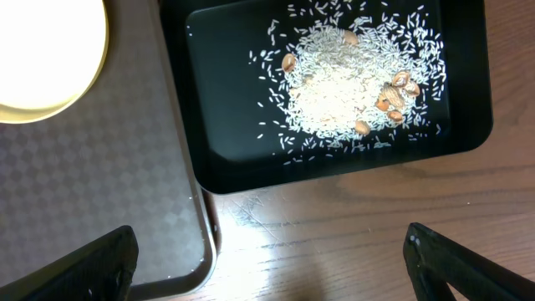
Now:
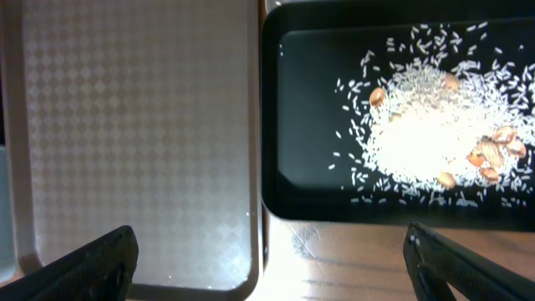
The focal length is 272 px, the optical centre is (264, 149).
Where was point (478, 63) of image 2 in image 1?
[370, 17]
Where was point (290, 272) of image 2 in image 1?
[243, 242]
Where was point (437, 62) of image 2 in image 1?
[336, 21]
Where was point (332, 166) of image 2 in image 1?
[260, 136]
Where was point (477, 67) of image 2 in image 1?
[370, 21]
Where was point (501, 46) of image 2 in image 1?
[385, 0]
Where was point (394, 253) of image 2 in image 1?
[332, 202]
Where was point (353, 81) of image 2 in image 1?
[264, 51]
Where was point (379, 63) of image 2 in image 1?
[284, 30]
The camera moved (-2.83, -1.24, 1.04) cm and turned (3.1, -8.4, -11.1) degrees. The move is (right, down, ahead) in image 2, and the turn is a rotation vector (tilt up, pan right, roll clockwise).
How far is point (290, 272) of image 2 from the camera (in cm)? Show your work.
Match in image 1: (243, 242)
Lens distortion: small
Without the rotation = (243, 242) rotated by (-3.1, 8.4, 11.1) degrees = (263, 256)
Shift in x = 263 − 290 = -27 px
Pixels from centre = 263 − 264 = -1 px
Depth = (focal length × move right − pixels from centre × move ahead) / shift = (272 × (-2.83) − (-1) × 1.04) / (-27) = (-769.76 − (-1.04)) / (-27) = -768.72 / (-27) = 28.5 cm
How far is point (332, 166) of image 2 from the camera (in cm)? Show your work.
Match in image 1: (260, 136)
Lens distortion: small
Without the rotation = (260, 136) rotated by (-3.1, 8.4, 11.1) degrees = (301, 154)
Shift in x = 301 − 332 = -31 px
Pixels from centre = 301 − 264 = 37 px
Depth = (focal length × move right − pixels from centre × move ahead) / shift = (272 × (-2.83) − 37 × 1.04) / (-31) = (-769.76 − 38.48) / (-31) = -808.24 / (-31) = 26.1 cm
